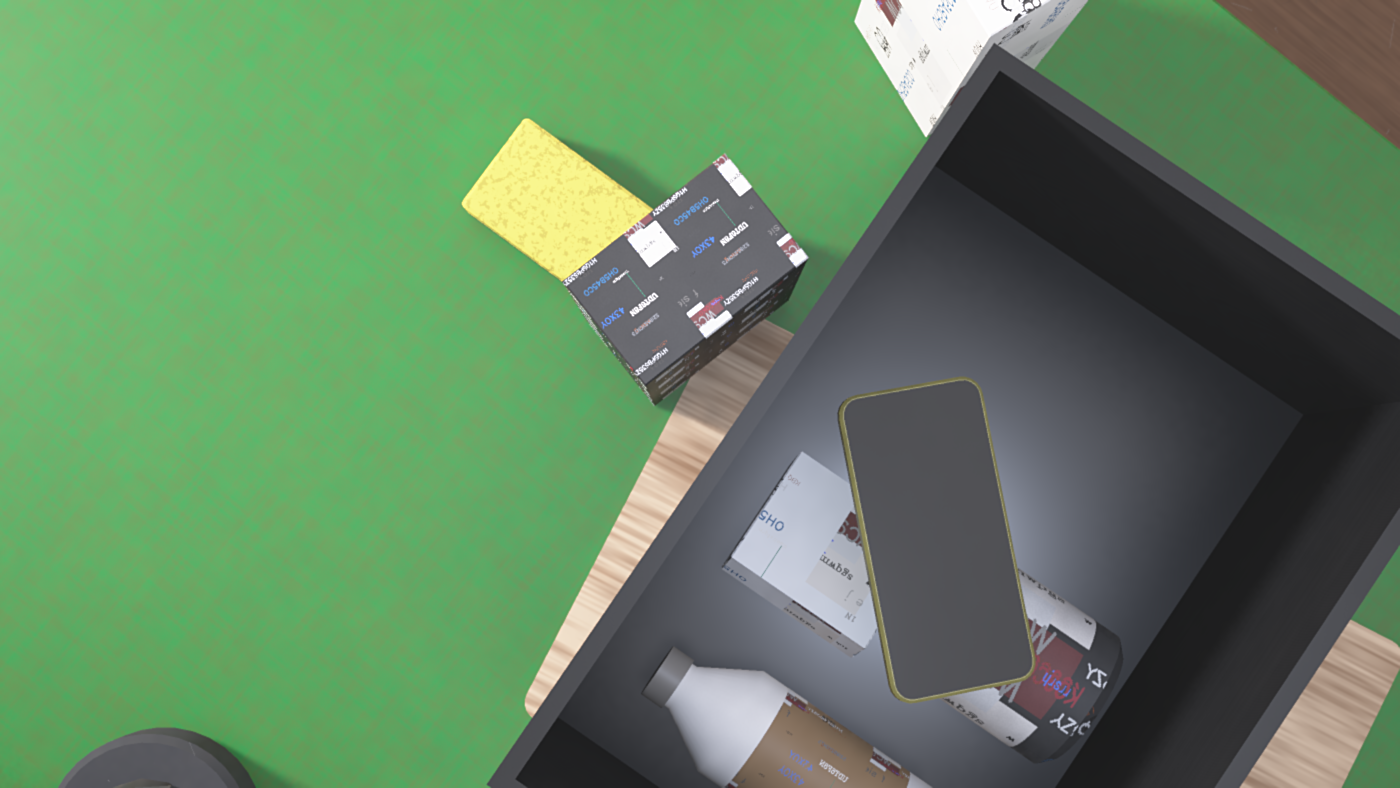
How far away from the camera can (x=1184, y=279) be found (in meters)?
0.88

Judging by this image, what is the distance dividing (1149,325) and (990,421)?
0.334 feet

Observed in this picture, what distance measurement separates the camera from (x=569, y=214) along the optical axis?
0.95 m

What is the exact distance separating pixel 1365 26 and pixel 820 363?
3.531ft

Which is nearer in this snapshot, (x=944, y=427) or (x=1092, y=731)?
(x=944, y=427)

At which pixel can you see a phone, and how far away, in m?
(936, 539), 0.879 m

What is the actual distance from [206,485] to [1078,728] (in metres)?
0.48

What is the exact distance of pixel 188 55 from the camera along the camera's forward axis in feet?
3.24

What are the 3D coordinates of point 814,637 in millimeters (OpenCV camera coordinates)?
(62, 131, 966)

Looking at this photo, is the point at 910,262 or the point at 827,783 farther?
the point at 910,262

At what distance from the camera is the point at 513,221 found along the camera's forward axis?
3.123 feet

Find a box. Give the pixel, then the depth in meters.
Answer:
[688,279], 0.803 meters

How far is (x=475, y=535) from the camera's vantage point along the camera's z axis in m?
0.97

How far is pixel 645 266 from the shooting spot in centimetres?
80.3

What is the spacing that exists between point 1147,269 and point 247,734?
0.53 meters

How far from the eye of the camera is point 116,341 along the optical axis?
97.7 centimetres

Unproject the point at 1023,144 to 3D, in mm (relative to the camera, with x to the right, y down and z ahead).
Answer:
(152, -117, 841)

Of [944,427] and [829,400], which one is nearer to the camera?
[944,427]

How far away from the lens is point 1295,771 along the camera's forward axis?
0.96 m
